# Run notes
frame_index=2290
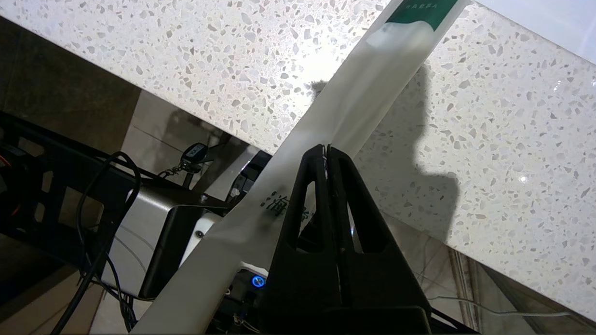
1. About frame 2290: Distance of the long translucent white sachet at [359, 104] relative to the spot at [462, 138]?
82 millimetres
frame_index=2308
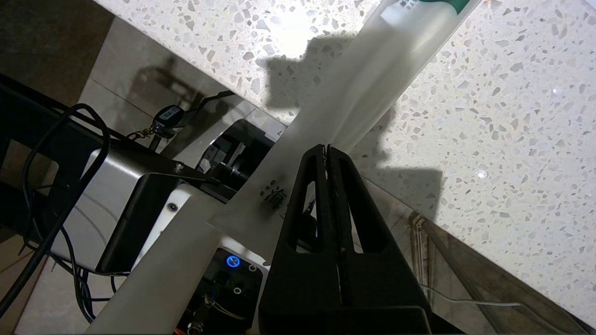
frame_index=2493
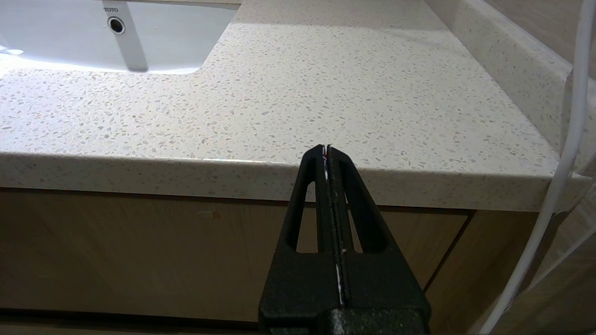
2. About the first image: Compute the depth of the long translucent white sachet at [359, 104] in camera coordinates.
140 millimetres
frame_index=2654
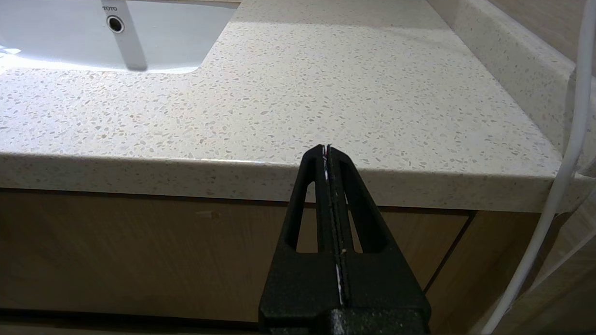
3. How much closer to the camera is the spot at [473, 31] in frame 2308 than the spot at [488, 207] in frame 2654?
81 millimetres
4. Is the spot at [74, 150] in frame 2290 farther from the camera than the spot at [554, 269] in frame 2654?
yes
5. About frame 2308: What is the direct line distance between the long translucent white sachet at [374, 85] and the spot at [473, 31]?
61 millimetres
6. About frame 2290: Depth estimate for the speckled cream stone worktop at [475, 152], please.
183 millimetres
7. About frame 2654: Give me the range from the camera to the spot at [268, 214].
268 millimetres
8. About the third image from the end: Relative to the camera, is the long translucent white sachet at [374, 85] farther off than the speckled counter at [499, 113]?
no
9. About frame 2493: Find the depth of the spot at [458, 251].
317 millimetres
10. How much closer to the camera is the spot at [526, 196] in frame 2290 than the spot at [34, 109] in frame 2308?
122 millimetres
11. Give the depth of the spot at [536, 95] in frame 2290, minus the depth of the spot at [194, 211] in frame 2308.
-135 millimetres
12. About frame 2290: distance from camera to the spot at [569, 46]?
165 millimetres
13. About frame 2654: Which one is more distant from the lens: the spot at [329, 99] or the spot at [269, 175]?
the spot at [329, 99]
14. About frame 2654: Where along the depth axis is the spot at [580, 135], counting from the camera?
200 millimetres
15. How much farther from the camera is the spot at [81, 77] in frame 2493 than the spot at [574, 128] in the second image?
150 millimetres
